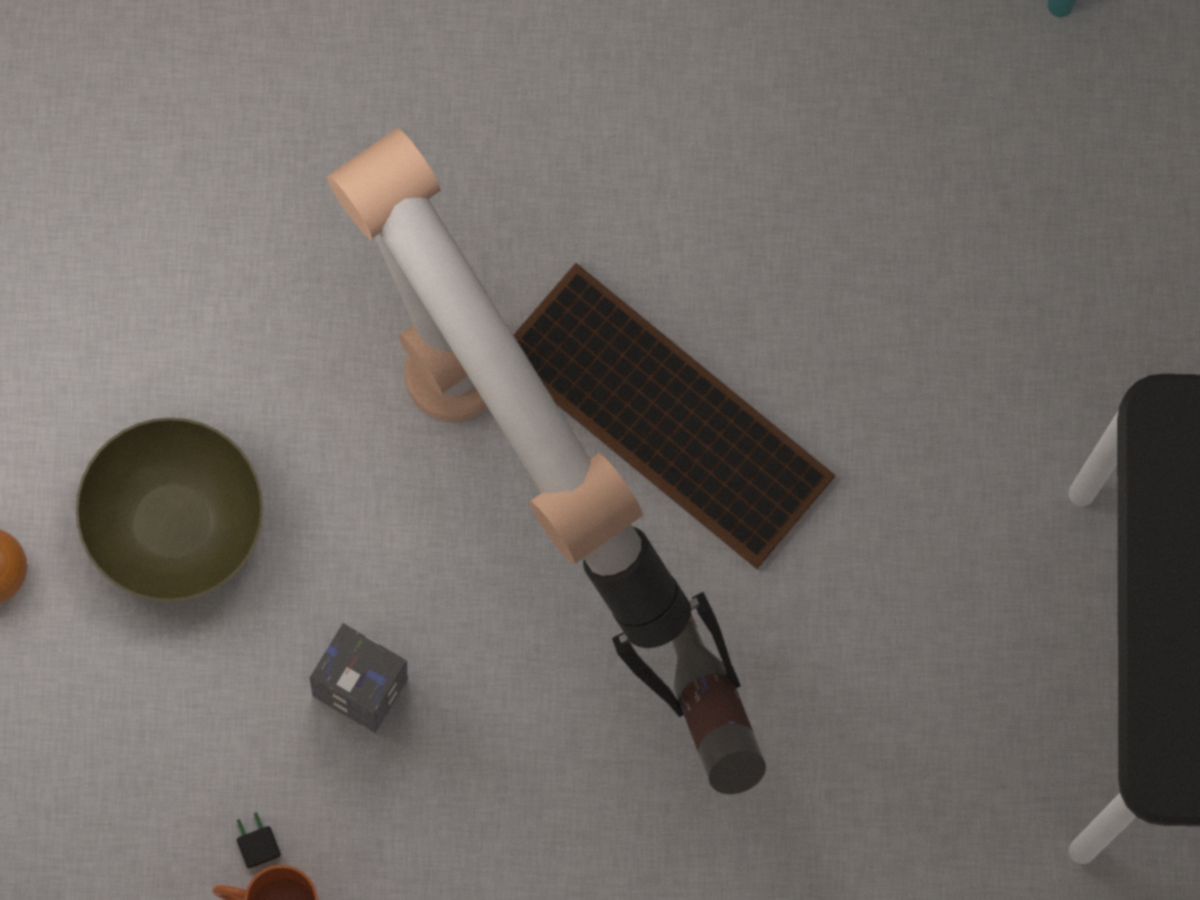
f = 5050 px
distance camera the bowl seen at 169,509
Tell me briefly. Approximately 17ft.
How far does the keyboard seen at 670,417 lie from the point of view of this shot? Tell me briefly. Roughly 18ft from the viewpoint.
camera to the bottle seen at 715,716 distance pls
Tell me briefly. Roughly 17ft from the viewpoint.
